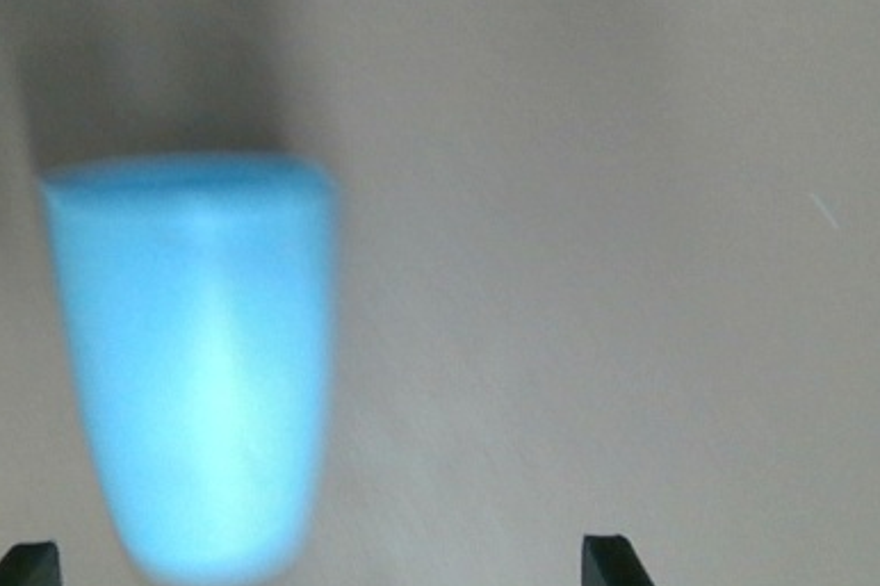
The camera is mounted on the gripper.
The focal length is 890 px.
Input: What is the distance between the camera and the cup at pixel (197, 377)?
a: 42cm
b: 21cm
c: 11cm
d: 6cm
Output: b: 21cm
Input: So is the cup at pixel (197, 377) left of the fingers, or right of them?
a: left
b: right
Output: a: left
Input: What's the end-effector-frame vertical offset between the gripper's line and the cup at pixel (197, 377)? Round it.
Output: up: 2cm
